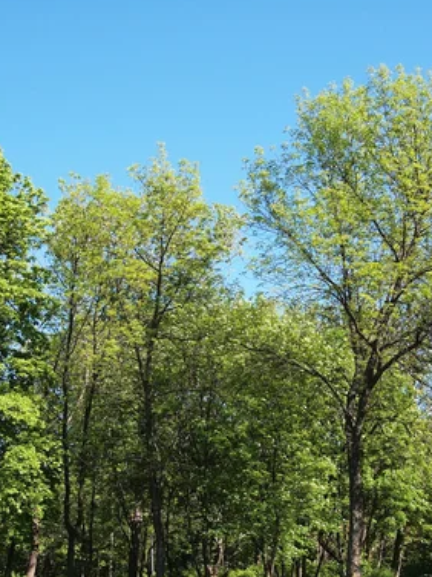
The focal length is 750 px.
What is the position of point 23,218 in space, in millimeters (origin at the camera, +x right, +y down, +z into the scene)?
(-8049, -2890, 32052)

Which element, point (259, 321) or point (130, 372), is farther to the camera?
point (130, 372)

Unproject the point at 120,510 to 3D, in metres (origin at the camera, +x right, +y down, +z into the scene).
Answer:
(-5.96, 13.76, 45.99)

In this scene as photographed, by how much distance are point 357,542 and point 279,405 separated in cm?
533

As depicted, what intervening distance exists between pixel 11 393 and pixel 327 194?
1459 centimetres

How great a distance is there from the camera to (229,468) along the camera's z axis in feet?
97.6

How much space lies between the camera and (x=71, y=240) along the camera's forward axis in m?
34.3

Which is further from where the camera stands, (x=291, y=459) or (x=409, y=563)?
(x=409, y=563)

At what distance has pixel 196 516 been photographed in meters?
30.5

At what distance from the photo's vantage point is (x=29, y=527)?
3223 centimetres

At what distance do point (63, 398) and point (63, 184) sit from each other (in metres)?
9.91

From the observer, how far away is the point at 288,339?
2615cm

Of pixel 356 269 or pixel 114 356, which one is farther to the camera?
pixel 114 356

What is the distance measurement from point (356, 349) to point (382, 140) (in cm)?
719

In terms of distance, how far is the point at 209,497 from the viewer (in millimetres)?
30014

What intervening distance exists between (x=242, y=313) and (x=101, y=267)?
7936 mm

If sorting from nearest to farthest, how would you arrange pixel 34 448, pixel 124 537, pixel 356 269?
pixel 356 269 < pixel 34 448 < pixel 124 537

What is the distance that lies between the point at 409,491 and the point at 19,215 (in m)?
19.7

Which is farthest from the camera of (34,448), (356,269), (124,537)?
(124,537)

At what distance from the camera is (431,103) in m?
25.4

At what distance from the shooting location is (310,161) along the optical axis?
2677cm

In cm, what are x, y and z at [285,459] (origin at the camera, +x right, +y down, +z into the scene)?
(249, 611, 2651)

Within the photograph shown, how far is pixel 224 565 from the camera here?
37.1m
